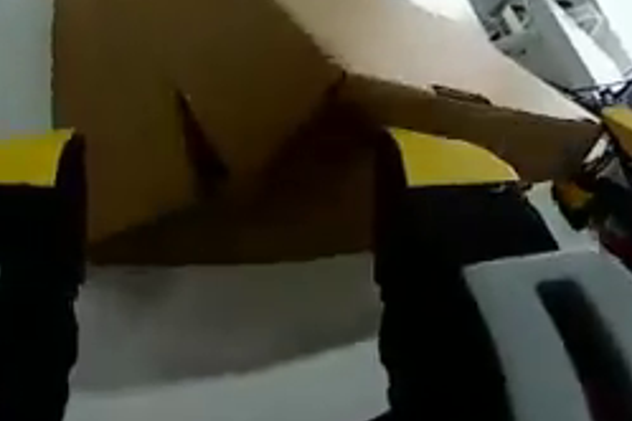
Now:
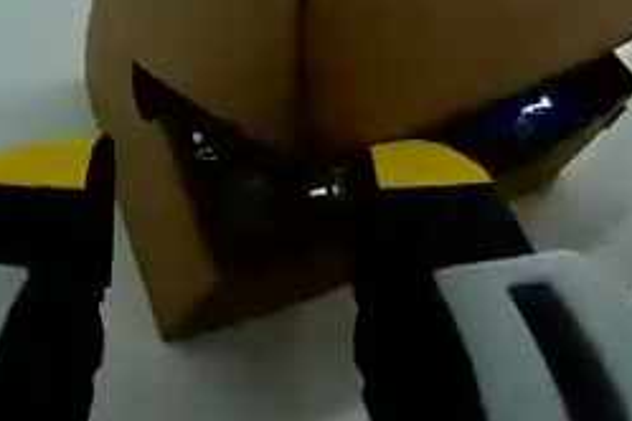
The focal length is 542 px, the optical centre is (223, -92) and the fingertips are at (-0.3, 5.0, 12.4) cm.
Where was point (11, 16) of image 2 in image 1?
out of view
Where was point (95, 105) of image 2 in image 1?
[58, 13]
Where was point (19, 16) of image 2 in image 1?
out of view
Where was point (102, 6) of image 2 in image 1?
out of view
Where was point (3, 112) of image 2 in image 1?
out of view
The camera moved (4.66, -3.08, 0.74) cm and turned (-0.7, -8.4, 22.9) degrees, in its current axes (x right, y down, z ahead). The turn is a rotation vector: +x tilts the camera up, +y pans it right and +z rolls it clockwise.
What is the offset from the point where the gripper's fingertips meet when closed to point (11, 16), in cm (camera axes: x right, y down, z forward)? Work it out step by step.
Match in image 1: out of view, so can't triangulate
Depth ~ 30.4 cm
Right of the camera ~ -12.8 cm
Down from the camera ~ 6.5 cm
Offset = (right, down, depth) - fingertips = (-12.8, 6.5, 30.4) - (-0.3, 5.0, 12.4) = (-12.5, 1.5, 18.0) cm
Between the fingers? no
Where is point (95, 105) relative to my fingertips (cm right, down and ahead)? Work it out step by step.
Match in image 1: (58, 13)
Lens distortion: large, but it has little effect on this depth
With the camera's turn undone = (58, 13) rotated by (0.7, 8.4, -22.9) degrees = (190, 42)
Shift in x = 190 - 95 = 95 px
Pixels from centre = 190 - 223 = -33 px
Depth = (focal length * move right - pixels from centre * move ahead) / shift = (542 * 4.66 - (-33) * 0.74) / 95 = (2525.72 - (-24.42)) / 95 = 2550.14 / 95 = 26.8 cm
Right of the camera ~ -6.8 cm
Down from the camera ~ 10.4 cm
Offset = (right, down, depth) - fingertips = (-6.8, 10.4, 26.8) - (-0.3, 5.0, 12.4) = (-6.5, 5.4, 14.4) cm
Between the fingers? no
